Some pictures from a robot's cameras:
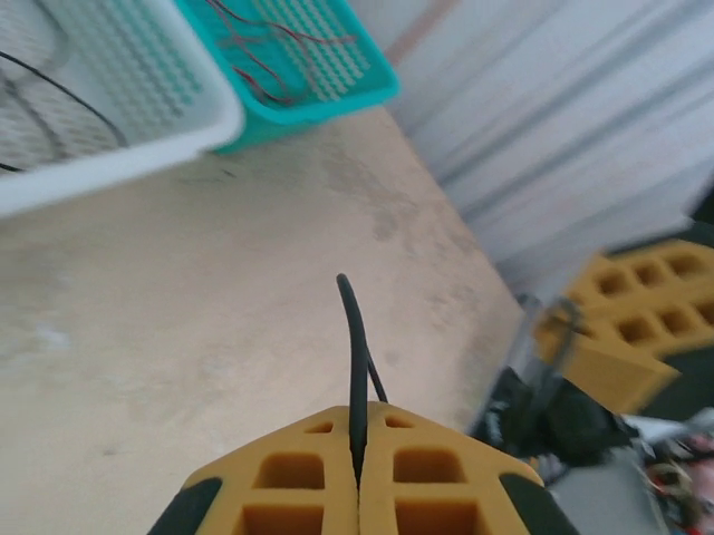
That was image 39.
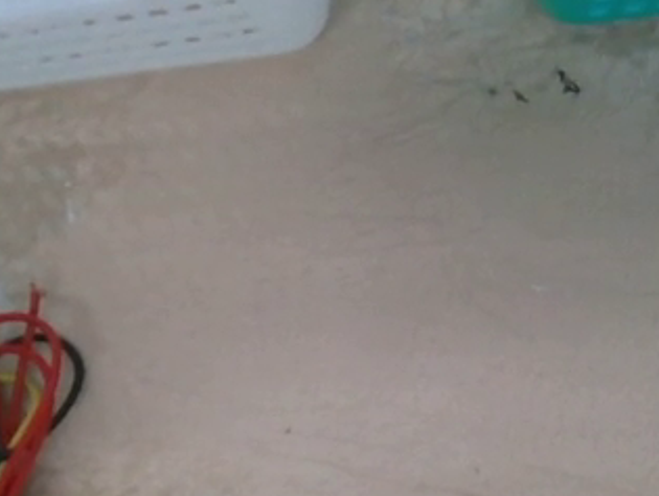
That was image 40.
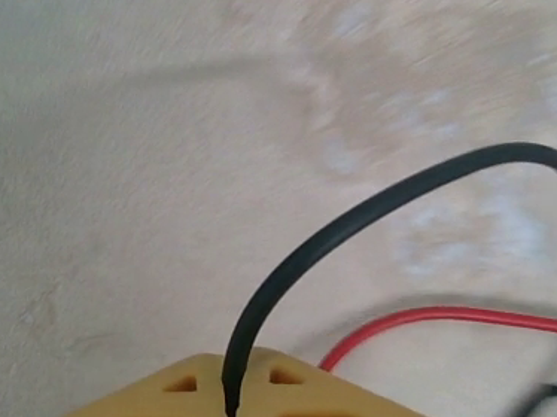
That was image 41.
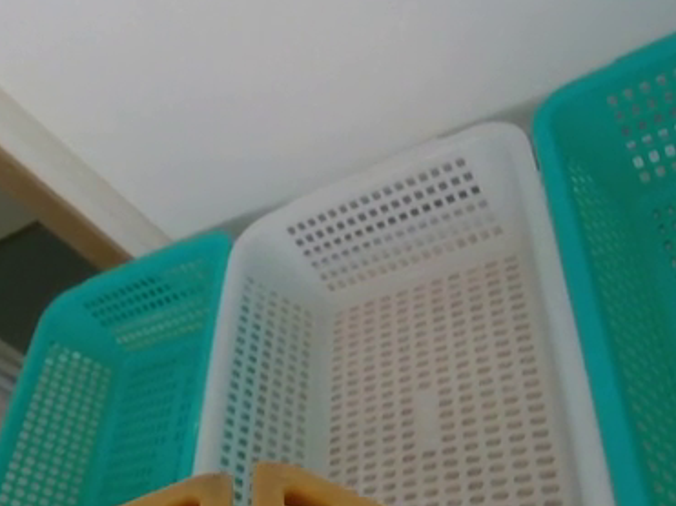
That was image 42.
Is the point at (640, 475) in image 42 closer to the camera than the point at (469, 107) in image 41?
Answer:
Nope.
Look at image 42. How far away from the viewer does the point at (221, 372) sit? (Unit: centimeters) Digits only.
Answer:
55.0
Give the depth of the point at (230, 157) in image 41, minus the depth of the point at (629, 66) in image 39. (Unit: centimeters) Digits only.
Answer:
-42.7
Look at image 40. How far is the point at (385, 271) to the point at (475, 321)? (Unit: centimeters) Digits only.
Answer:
3.4
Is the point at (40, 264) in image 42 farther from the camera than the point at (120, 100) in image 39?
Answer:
Yep.
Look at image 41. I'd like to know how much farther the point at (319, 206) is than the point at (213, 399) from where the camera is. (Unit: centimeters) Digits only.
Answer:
7.6
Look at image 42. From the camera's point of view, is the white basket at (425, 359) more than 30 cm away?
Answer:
Yep.
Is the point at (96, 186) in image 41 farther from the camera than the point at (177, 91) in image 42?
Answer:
Nope.
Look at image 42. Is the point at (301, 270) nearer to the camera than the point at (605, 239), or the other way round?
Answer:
point at (605, 239)
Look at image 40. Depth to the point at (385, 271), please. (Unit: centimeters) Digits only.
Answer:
27.6
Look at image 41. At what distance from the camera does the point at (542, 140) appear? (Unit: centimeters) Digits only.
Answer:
16.9
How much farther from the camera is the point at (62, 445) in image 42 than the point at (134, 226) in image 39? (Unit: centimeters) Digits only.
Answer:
35.6
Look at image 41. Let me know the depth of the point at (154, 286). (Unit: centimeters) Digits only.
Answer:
14.0
